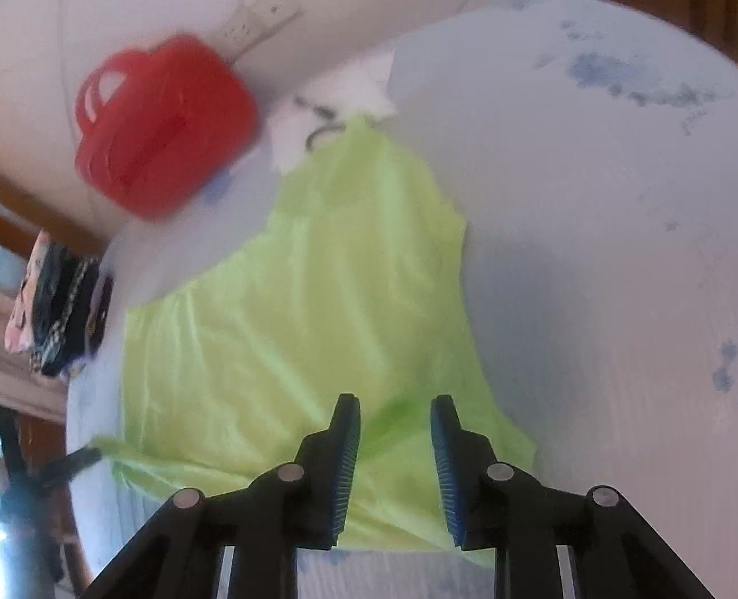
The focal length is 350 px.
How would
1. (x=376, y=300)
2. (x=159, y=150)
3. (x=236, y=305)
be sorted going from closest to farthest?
(x=376, y=300), (x=236, y=305), (x=159, y=150)

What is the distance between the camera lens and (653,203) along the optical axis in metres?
0.20

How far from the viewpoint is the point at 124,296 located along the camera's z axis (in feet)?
1.93

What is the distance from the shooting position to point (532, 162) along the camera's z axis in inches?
10.46

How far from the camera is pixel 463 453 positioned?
0.276 feet

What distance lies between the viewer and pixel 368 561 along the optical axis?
211 mm

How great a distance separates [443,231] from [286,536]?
258mm

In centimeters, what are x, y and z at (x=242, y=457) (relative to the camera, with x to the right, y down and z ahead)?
(-12.0, 14.6, 28.9)

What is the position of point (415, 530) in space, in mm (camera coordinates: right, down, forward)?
(30, 157, 199)

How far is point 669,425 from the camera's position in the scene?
0.496ft

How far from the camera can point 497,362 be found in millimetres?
225

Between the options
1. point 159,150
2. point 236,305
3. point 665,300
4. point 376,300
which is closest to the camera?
point 665,300

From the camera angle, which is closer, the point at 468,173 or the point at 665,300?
the point at 665,300

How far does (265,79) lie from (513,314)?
27.98 inches

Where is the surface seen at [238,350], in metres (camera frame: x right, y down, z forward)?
(-0.135, 0.052, 0.343)

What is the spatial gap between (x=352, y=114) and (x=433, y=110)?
0.12 meters

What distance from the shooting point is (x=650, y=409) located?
162 millimetres

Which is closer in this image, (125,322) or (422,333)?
(422,333)

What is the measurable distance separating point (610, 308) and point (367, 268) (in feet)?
0.66

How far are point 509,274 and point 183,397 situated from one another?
374mm

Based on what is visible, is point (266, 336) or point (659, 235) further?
point (266, 336)

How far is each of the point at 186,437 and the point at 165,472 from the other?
0.06 metres

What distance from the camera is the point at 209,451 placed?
1.027 feet
